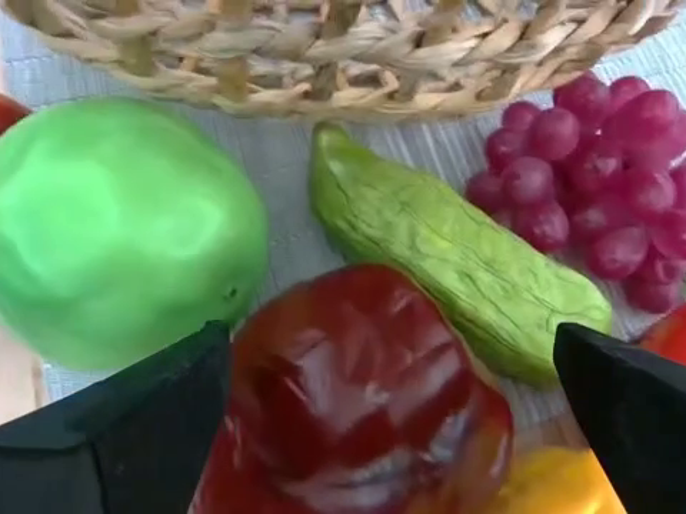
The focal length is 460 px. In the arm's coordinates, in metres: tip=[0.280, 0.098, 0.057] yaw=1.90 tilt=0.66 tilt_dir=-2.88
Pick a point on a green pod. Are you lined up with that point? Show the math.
Green pod: pixel (453, 250)
Where the gripper would land if lowered vertically: (399, 340)
Offset right in the image ≈ 0.023 m
Offset up in the image ≈ 0.034 m
Image right, in the arm's axes = (cos(yaw), sin(yaw)) = (cos(1.90), sin(1.90)) = (-0.323, 0.946)
Image up, in the arm's axes = (-sin(yaw), cos(yaw)) = (-0.946, -0.323)
Move = offset right · image right + offset up · image up = 0.023 · (-0.323, 0.946) + 0.034 · (-0.946, -0.323) = (-0.040, 0.011) m
Goal = tip + move = (0.280, 0.098) + (-0.040, 0.011) = (0.240, 0.109) m
Distance to move = √((-0.040)² + 0.011²) = 0.041 m
Lined up (within 0.02 m)? 0.041 ≥ 0.02, so no
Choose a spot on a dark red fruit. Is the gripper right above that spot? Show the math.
Dark red fruit: pixel (353, 373)
Where the gripper would land if lowered vertically: (399, 340)
Offset right in the image ≈ -0.011 m
Offset up in the image ≈ -0.008 m
Image right, in the arm's axes = (cos(yaw), sin(yaw)) = (cos(1.90), sin(1.90)) = (-0.323, 0.946)
Image up, in the arm's axes = (-sin(yaw), cos(yaw)) = (-0.946, -0.323)
Move = offset right · image right + offset up · image up = -0.011 · (-0.323, 0.946) + (-0.008) · (-0.946, -0.323) = (0.011, -0.008) m
Goal = tip + move = (0.280, 0.098) + (0.011, -0.008) = (0.291, 0.090) m
Distance to move = √(0.011² + (-0.008)²) = 0.014 m
Lined up (within 0.02 m)? 0.014 < 0.02, so yes
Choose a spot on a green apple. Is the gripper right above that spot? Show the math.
Green apple: pixel (110, 227)
Where the gripper would land if lowered vertically: (399, 340)
Offset right in the image ≈ -0.069 m
Offset up in the image ≈ 0.025 m
Image right, in the arm's axes = (cos(yaw), sin(yaw)) = (cos(1.90), sin(1.90)) = (-0.323, 0.946)
Image up, in the arm's axes = (-sin(yaw), cos(yaw)) = (-0.946, -0.323)
Move = offset right · image right + offset up · image up = -0.069 · (-0.323, 0.946) + 0.025 · (-0.946, -0.323) = (-0.001, -0.073) m
Goal = tip + move = (0.280, 0.098) + (-0.001, -0.073) = (0.279, 0.025) m
Distance to move = √((-0.001)² + (-0.073)²) = 0.073 m
Lined up (within 0.02 m)? 0.073 ≥ 0.02, so no
